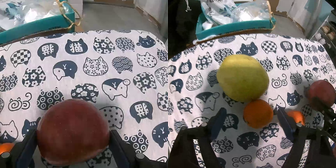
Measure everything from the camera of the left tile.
Out of the cat-print tablecloth at 116,68 and the red apple at 73,131, which one is the farther away?
a) the red apple b) the cat-print tablecloth
b
Determine the physical width of the red apple at 73,131.
a) 10.8cm b) 17.8cm c) 6.5cm
c
What's the length of the vector from the cat-print tablecloth at 116,68 to the red apple at 73,131?
a) 5.8cm b) 9.3cm c) 14.9cm d) 3.6cm
c
